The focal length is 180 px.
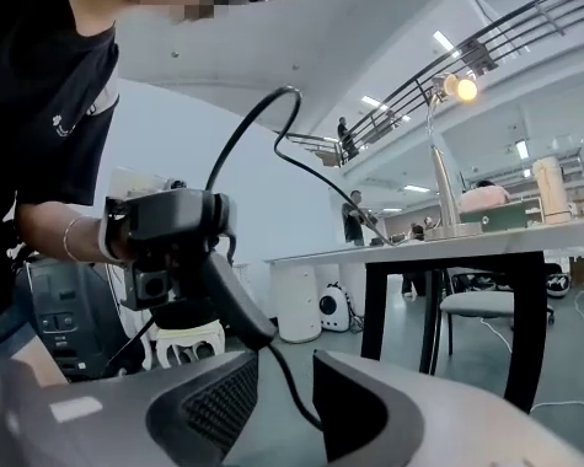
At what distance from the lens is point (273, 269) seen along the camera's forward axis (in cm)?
159.0

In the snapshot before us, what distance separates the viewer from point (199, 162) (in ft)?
6.191

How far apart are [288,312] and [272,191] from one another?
1.410 metres

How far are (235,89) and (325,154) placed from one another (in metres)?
3.383

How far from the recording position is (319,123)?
18.588 feet

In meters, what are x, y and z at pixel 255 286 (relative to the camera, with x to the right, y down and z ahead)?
(-0.400, 0.574, 1.926)

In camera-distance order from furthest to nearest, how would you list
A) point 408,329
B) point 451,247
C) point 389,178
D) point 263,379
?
point 389,178 → point 408,329 → point 263,379 → point 451,247

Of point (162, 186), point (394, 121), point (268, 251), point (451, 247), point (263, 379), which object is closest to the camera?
point (451, 247)

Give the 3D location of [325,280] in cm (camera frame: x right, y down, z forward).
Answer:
(35.9, 50.1, 193.1)

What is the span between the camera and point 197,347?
961 millimetres

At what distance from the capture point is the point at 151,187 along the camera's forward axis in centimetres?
17.0

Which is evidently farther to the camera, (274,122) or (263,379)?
(274,122)

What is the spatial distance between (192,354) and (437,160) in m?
1.522

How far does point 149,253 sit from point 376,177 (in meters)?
5.291

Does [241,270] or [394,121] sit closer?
[241,270]

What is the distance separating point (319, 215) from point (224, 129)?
160.1 centimetres

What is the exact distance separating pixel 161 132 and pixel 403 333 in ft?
10.425

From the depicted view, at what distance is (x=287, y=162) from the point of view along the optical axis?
2385 mm

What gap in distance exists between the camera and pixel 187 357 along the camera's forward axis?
38.88 inches

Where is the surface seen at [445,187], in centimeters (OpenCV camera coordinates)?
(38.4, -12.7, 39.7)

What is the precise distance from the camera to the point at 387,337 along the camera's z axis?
132.7 centimetres

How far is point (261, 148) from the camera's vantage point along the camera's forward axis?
2.254m

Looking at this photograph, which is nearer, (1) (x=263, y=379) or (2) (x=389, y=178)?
(1) (x=263, y=379)
